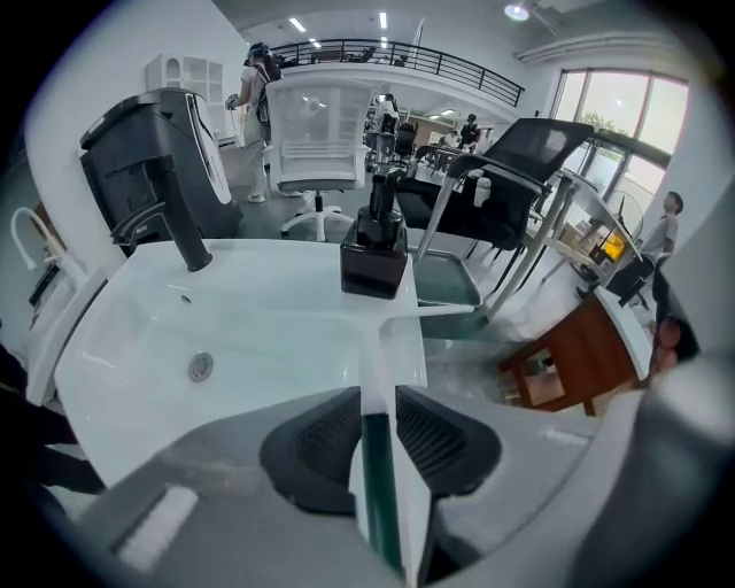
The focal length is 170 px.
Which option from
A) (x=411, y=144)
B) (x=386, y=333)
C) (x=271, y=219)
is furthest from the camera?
(x=411, y=144)

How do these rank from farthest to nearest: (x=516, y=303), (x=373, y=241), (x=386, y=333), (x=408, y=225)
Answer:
(x=516, y=303)
(x=408, y=225)
(x=386, y=333)
(x=373, y=241)

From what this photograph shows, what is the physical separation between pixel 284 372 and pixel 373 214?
6.77 inches

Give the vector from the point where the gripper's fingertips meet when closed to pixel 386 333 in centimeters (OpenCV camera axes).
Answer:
(0.8, -1.6, 7.0)

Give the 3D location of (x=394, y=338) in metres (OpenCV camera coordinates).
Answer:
(0.024, 0.042, 0.178)

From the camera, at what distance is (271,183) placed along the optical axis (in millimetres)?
692

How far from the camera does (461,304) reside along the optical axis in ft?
2.815

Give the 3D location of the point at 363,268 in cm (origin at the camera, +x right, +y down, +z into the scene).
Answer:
(-0.8, -3.0, 16.9)

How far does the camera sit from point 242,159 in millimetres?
1590

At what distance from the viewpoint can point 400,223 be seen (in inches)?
6.30

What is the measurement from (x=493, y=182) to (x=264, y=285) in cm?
90.5

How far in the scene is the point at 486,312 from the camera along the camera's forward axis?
0.825 metres

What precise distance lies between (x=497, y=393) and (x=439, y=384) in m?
0.367

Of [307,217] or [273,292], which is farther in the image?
[307,217]

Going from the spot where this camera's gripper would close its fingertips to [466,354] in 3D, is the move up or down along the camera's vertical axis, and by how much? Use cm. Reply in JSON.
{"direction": "down", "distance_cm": 22.9}

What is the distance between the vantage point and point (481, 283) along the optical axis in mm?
1016

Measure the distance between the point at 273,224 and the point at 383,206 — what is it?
1.337m

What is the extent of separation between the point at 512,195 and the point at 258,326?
0.843 meters

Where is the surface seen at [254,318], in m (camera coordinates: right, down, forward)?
(-0.134, 0.024, 0.176)

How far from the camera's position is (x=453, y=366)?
84.4 cm

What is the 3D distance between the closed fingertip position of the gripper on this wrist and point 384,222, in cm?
12.9

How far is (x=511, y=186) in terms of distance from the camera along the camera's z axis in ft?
1.588

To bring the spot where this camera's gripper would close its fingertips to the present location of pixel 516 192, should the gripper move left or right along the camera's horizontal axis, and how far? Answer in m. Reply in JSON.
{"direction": "right", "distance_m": 0.528}

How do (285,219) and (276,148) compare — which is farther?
(285,219)

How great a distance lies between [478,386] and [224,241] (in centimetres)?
114.1

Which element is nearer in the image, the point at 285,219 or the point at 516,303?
the point at 516,303

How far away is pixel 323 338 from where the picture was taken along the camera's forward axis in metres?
0.171
